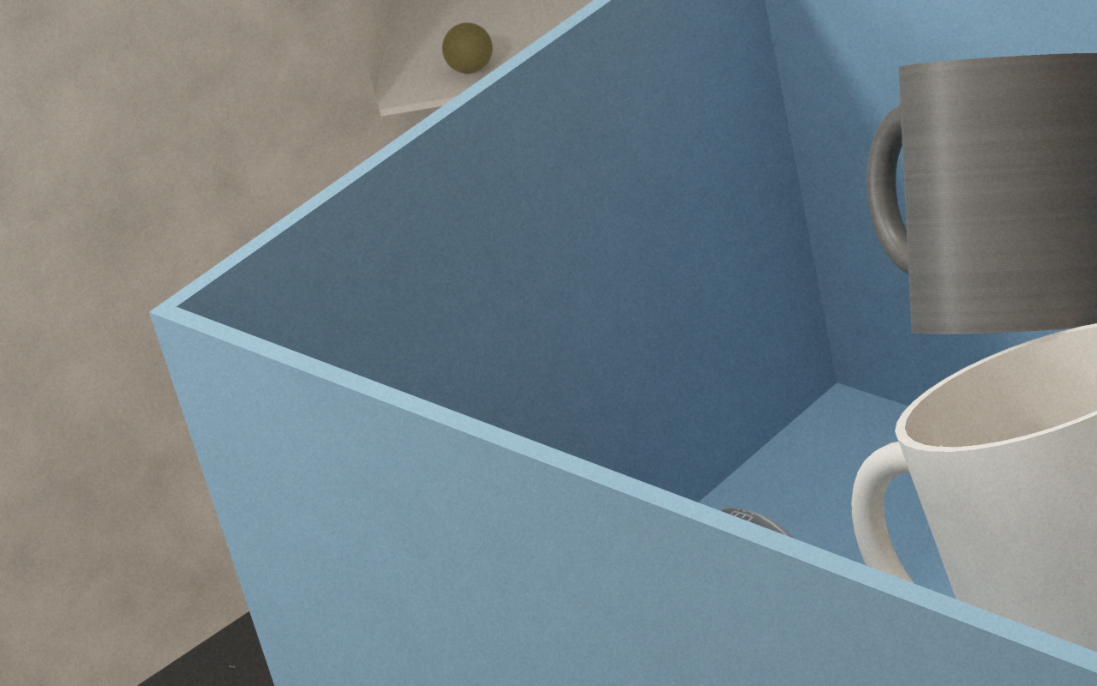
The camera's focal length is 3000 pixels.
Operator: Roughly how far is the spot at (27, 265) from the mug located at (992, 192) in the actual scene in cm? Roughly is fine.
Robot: 69 cm
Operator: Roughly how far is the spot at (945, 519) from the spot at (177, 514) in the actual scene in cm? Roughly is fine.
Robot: 79 cm
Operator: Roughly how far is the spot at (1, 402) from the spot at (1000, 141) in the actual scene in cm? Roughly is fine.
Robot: 72 cm
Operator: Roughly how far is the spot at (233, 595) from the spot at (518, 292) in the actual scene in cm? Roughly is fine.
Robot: 60 cm
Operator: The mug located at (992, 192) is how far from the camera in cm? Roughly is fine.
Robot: 91 cm
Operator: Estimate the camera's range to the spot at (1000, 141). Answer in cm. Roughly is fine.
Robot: 91 cm
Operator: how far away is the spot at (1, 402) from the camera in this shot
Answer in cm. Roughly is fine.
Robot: 149 cm
